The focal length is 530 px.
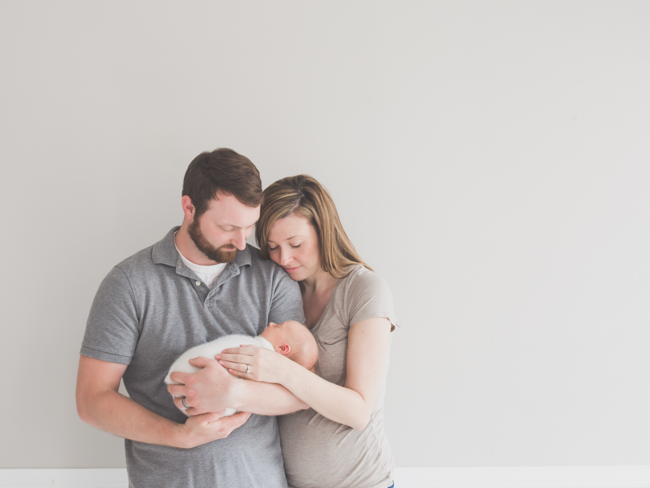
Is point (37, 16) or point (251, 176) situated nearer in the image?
point (251, 176)

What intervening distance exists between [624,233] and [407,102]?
2.98 feet

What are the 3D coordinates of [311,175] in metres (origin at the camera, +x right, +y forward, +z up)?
(-0.05, 1.89, 0.24)

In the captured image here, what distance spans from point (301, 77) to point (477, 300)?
3.29 feet

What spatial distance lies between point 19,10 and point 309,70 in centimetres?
104

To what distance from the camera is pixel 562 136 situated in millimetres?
1982

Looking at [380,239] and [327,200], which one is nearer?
[327,200]

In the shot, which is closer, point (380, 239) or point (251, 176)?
point (251, 176)

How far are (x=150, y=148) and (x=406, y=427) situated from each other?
133 cm

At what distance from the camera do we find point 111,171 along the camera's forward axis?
1.82 m

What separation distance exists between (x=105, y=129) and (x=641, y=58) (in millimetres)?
1931

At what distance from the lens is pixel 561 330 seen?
6.48 feet

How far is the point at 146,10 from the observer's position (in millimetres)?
1837

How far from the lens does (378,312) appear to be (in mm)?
1462

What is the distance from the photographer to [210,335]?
4.66ft

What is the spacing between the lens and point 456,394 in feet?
6.34

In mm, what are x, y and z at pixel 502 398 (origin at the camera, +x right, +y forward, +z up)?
(623, 1952, -546)

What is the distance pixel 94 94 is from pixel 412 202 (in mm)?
1187

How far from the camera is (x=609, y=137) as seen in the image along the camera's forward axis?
2.00m

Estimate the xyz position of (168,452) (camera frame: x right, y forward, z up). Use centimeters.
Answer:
(-40, 133, -53)

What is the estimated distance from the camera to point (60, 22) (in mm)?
1811
